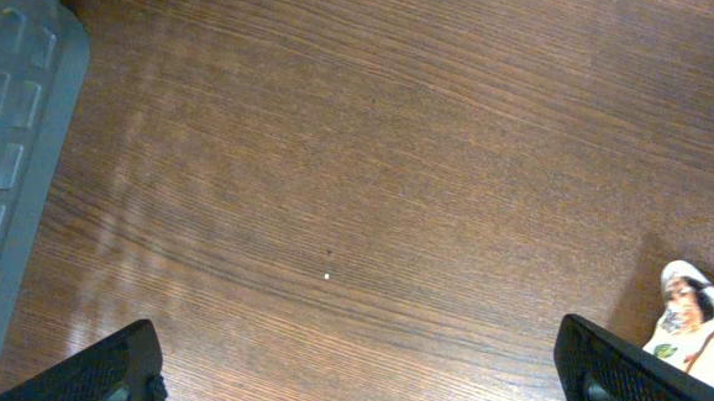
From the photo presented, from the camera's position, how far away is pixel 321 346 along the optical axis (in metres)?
0.272

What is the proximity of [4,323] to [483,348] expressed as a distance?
328 mm

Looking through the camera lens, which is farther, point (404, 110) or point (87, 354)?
point (404, 110)

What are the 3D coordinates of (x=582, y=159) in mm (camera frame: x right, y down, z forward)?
(153, -28, 270)

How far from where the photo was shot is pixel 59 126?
10.76 inches

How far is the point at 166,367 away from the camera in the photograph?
27.5cm

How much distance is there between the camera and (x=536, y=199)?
27.0cm

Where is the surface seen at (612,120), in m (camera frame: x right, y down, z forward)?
(0.174, -0.055, 0.270)

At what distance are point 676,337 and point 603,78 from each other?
7.16 inches

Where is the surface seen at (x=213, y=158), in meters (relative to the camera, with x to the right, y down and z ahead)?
(-0.100, -0.029, 0.278)

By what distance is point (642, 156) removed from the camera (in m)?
0.269

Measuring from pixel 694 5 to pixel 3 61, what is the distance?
1.413 feet

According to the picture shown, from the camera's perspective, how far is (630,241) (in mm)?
267

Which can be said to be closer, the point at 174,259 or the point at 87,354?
the point at 87,354

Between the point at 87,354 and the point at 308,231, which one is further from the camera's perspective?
the point at 308,231

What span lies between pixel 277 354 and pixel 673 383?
0.803ft

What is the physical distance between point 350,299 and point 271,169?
104 millimetres

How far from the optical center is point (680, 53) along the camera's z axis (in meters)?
0.270

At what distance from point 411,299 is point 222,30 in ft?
0.749

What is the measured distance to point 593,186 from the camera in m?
0.269

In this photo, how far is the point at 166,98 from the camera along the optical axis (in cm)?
28.0
